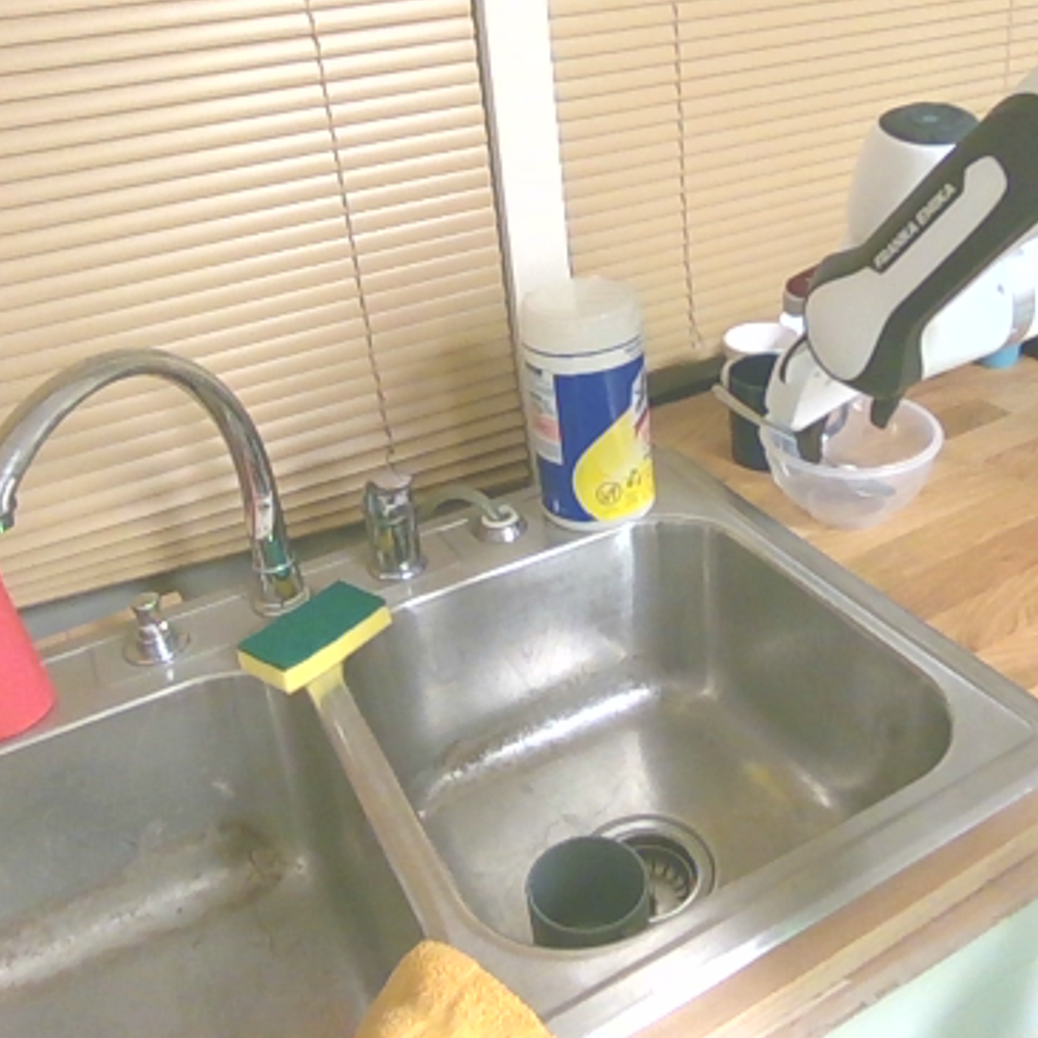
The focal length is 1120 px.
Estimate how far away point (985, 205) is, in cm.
59.3
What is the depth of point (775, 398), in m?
0.89
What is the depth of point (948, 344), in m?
0.71
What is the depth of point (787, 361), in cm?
84.8
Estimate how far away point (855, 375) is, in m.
0.72
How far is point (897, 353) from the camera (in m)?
0.69
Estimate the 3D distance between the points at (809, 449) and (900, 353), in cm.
29.4
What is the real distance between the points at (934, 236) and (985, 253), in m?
0.03
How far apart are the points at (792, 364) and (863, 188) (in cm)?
14.5
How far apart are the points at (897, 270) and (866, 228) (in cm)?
14.5
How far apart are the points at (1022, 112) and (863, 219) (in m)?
0.24
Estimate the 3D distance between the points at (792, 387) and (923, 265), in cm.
24.0
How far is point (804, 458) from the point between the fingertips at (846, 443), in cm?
5.0
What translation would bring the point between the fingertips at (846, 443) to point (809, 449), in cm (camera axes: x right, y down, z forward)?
-4.1, 0.2, -4.5
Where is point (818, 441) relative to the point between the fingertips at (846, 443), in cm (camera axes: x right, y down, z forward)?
-3.8, -0.7, -6.9
